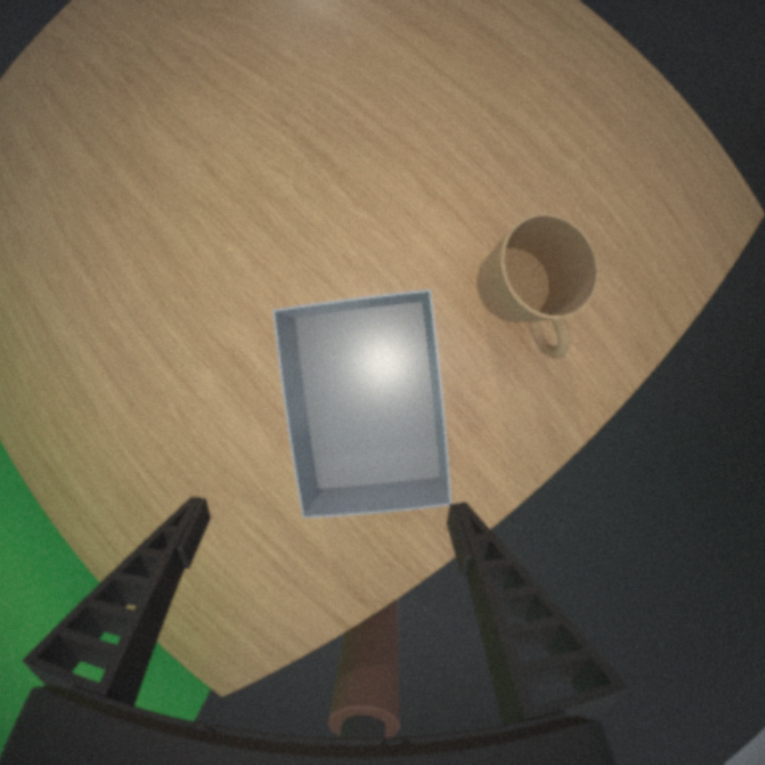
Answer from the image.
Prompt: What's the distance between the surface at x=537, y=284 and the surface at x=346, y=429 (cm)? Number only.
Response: 21.6

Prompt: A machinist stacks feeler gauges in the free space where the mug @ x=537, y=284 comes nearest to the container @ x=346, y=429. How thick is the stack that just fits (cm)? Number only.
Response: 4.7

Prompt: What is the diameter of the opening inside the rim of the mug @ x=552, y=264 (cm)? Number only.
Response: 7.0

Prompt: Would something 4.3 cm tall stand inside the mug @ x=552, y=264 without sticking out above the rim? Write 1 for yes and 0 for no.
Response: 1

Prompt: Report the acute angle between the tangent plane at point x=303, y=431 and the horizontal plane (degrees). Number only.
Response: 88

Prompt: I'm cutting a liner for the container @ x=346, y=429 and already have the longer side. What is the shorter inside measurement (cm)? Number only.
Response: 11.2

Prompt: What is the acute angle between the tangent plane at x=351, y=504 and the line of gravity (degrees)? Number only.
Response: 0

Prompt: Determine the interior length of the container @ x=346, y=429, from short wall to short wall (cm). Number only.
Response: 15.8

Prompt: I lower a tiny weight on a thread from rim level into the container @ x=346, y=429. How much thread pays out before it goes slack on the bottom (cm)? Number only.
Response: 6.4

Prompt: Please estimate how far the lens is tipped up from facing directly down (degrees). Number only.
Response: 5

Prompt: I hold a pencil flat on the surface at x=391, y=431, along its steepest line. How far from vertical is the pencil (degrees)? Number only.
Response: 90

